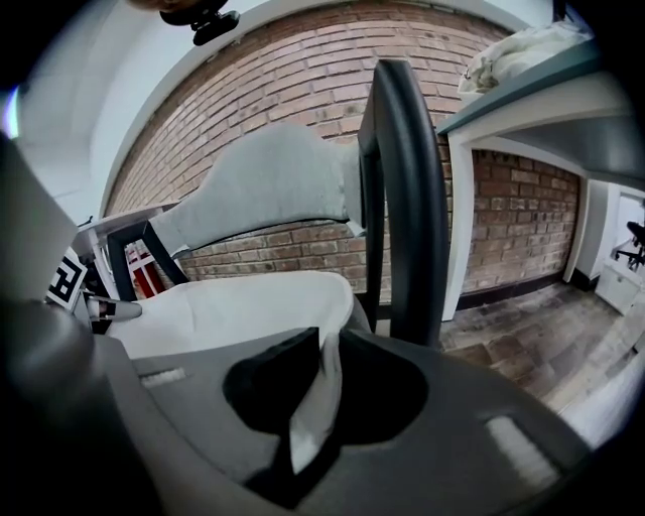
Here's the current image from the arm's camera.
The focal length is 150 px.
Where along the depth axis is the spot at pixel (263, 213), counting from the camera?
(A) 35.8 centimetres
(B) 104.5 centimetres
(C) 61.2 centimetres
(A) 35.8 centimetres
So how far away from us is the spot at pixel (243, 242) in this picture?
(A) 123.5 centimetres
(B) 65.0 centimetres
(B) 65.0 centimetres
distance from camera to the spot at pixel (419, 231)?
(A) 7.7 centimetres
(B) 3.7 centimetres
(A) 7.7 centimetres
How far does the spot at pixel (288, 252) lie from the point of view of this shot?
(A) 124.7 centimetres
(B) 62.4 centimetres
(B) 62.4 centimetres
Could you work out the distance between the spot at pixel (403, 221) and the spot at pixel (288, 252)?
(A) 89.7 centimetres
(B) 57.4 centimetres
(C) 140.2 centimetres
(B) 57.4 centimetres
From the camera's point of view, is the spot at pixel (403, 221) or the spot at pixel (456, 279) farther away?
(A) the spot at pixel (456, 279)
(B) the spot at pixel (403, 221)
(A) the spot at pixel (456, 279)
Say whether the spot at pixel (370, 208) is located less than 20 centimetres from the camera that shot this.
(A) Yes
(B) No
(A) Yes
